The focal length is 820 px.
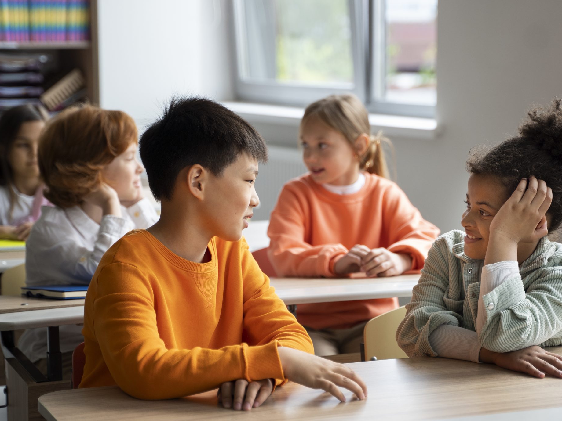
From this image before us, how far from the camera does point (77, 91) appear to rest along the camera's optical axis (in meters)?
5.45

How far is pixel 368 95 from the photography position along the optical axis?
4.88 m

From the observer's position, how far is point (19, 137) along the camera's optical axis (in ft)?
10.5

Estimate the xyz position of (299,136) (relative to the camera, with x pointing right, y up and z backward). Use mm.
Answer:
(64, 255, -2828)

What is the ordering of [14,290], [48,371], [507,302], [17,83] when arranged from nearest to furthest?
[507,302] < [48,371] < [14,290] < [17,83]

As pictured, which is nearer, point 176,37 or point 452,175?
point 452,175

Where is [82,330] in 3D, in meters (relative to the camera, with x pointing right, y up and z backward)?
(-0.39, -0.24, -1.63)

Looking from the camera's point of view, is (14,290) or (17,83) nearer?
(14,290)

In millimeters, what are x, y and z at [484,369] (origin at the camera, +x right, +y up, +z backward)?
(370, -289, -1485)

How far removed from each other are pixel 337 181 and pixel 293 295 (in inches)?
28.6

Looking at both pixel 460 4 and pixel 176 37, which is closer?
pixel 460 4

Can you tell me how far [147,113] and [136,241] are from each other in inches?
158

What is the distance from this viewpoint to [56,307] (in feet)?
6.69

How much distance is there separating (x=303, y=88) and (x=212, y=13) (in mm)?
965

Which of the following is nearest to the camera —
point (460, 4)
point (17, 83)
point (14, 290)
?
point (14, 290)

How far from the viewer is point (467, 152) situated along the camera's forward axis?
12.0 ft

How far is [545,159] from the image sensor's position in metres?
1.56

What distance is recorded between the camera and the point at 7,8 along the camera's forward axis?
5061mm

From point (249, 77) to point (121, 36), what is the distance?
1.08 meters

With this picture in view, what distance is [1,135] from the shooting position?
3.21m

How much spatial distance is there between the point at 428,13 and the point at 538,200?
308 cm

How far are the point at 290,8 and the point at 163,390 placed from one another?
15.2 ft

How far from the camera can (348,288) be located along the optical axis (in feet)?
7.37
